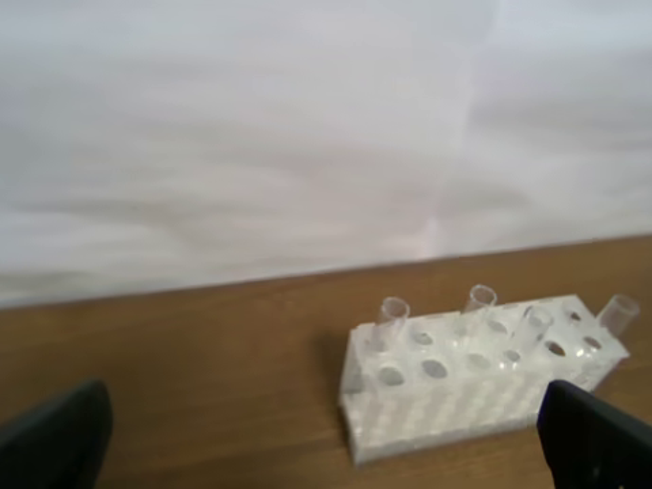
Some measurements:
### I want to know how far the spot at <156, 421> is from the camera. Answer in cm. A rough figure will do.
Approximately 33 cm

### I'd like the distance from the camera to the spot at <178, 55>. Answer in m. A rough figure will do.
Approximately 0.29 m

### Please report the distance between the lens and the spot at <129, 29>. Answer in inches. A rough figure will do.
Approximately 11 in

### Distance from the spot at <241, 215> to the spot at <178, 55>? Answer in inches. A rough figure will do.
Approximately 5 in

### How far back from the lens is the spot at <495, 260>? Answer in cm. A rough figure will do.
Approximately 48 cm

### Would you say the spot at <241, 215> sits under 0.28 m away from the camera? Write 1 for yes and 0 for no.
0

